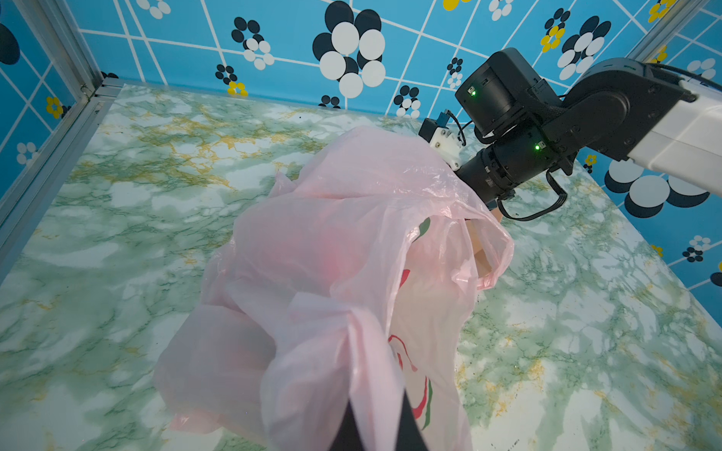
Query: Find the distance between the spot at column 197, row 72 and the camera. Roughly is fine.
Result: approx. 51 cm
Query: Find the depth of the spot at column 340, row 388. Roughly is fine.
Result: approx. 8 cm
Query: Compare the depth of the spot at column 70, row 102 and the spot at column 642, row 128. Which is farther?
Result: the spot at column 70, row 102
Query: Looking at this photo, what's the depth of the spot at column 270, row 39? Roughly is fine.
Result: approx. 48 cm
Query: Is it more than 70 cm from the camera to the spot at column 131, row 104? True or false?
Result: false
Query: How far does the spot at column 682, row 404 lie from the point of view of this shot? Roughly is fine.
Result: approx. 38 cm
